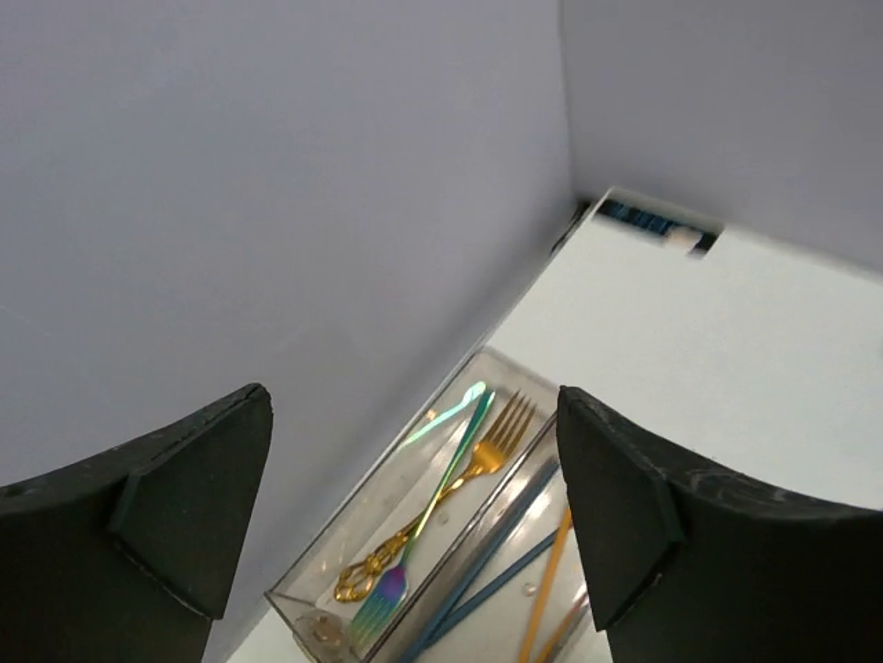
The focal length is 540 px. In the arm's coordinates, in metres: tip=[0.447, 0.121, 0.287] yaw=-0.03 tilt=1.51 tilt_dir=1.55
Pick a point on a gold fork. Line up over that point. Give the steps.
Gold fork: at (491, 452)
Spot straight below the gripper: (512, 591)
Offset right in the picture ≈ -0.007 m
Offset up in the picture ≈ 0.099 m
Picture right, in the arm's axes = (cos(yaw), sin(yaw)) = (cos(-0.03), sin(-0.03)) = (1.000, -0.030)
Picture up, in the arm's axes = (-sin(yaw), cos(yaw)) = (0.030, 1.000)
Move = offset right * picture right + offset up * picture up = -0.007 * (1.000, -0.030) + 0.099 * (0.030, 1.000) = (-0.004, 0.099) m
New position = tip + move = (0.447, 0.121) + (-0.004, 0.099) = (0.443, 0.220) m
Length of the move = sqrt((-0.004)^2 + 0.099^2) = 0.099 m
Lined up to begin with (within 0.02 m)? 0.099 >= 0.02, so no
